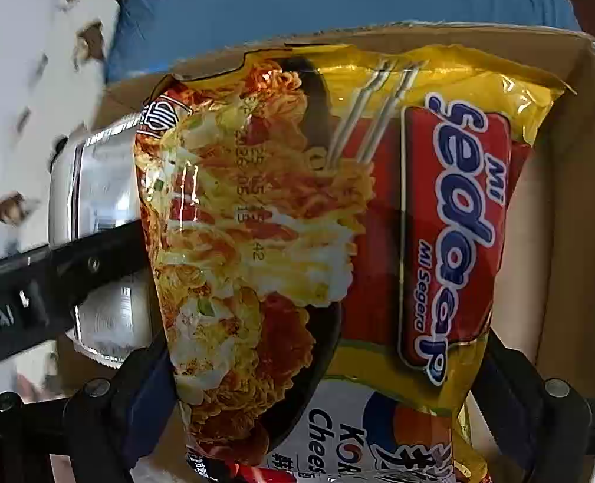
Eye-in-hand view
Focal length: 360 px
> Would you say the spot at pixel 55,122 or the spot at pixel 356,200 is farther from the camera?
The spot at pixel 55,122
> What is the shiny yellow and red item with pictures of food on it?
A packet of instant noodles
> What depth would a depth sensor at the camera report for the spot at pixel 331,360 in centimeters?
7.8 centimetres
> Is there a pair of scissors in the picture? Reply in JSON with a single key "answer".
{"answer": "no"}
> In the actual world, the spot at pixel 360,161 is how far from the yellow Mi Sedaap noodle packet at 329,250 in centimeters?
2.0 centimetres
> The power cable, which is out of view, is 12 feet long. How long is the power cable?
The power cable is 12 feet long.
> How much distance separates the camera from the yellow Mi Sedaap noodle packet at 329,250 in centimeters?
7.6 centimetres
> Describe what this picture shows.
A gripper's dark jaws are on either side of a bright noodle packet above an open cardboard box, with a silvery item beside it and something blue behind.
